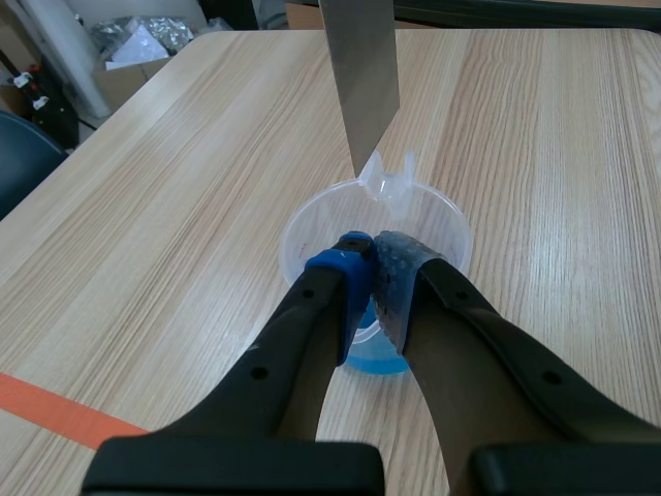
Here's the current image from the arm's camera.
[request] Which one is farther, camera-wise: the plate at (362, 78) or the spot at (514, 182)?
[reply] spot at (514, 182)
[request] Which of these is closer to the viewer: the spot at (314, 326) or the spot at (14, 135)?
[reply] spot at (314, 326)
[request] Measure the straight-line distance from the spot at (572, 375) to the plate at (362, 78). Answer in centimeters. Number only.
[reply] 12
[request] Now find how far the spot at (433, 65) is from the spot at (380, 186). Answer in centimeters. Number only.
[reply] 30
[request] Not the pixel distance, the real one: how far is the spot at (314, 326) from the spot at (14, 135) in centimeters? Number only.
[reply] 53
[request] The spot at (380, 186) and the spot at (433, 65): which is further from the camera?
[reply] spot at (433, 65)
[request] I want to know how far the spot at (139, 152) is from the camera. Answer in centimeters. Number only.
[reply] 44
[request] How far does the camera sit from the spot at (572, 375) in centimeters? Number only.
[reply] 7
